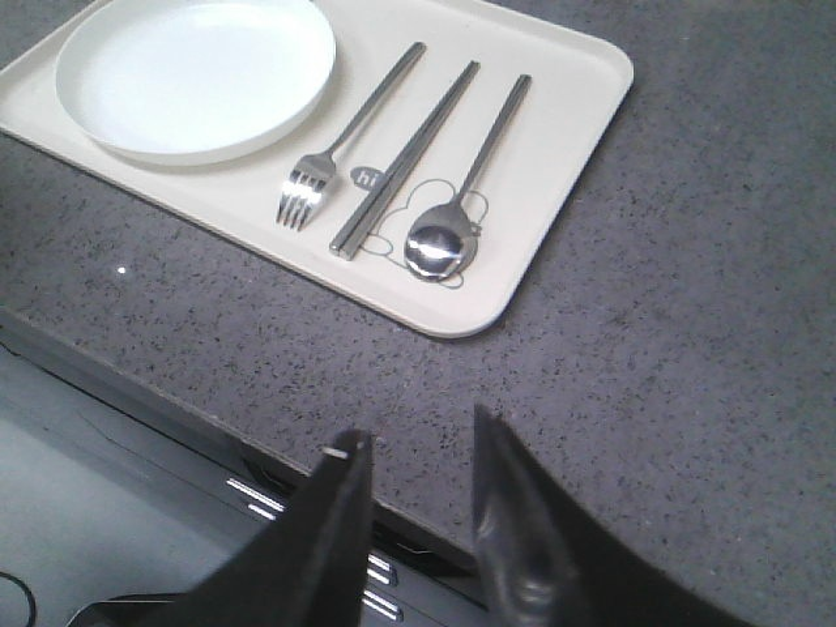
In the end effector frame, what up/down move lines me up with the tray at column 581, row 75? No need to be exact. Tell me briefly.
You need 6 cm up.
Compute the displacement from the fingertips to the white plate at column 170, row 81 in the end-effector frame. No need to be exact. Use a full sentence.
Move the gripper 17 cm to the left, 5 cm up and 37 cm forward.
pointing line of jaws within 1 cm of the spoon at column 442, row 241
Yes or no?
No.
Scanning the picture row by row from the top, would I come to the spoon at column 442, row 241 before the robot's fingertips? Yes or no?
Yes.
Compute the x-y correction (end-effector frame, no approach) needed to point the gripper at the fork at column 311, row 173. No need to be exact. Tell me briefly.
Move 7 cm to the left and 1 cm up.
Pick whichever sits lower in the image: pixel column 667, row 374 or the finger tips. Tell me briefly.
In the image, the finger tips appear lower than pixel column 667, row 374.
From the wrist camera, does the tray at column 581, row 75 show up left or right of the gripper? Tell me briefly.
Right, that's it.
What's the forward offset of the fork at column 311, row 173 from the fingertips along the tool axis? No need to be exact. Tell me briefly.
I'd say 28 cm.
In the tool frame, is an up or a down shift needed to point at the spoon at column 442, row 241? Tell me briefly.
Shift down.
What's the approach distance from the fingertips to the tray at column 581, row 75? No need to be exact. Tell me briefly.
38 cm.
